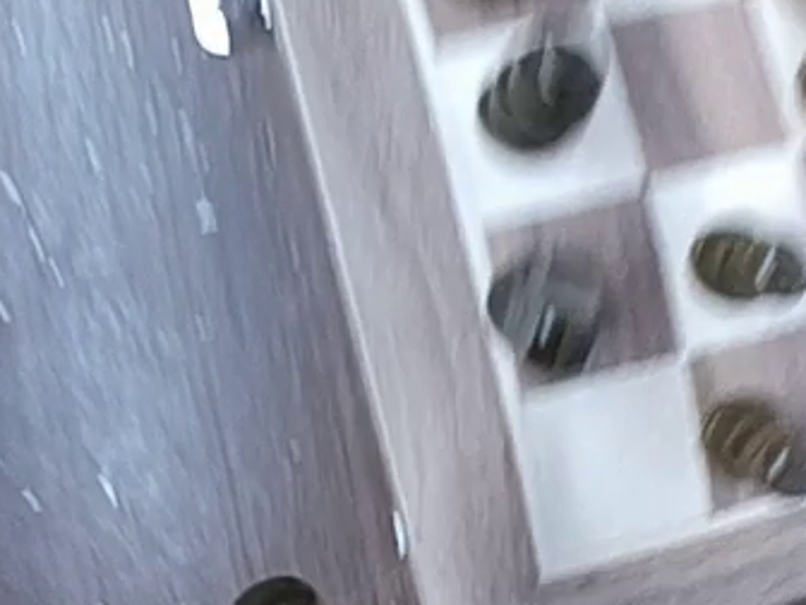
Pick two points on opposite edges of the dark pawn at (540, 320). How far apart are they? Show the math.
True size ≈ 1.4 cm
Edges: (522, 358), (570, 262)
Size in pixels = √((570 − 522)² + (358 − 262)²) = 107 px
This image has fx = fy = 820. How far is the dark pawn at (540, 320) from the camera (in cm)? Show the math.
Depth = focal length × true size / size in pixels = 820 × 1.4 / 107 = 10.7 cm
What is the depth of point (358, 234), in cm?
13.9
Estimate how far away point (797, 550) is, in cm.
13.3
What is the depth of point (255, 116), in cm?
16.4
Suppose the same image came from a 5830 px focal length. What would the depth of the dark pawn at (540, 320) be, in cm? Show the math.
Depth = focal length × true size / size in pixels = 5830 × 1.4 / 107 = 76.3 cm
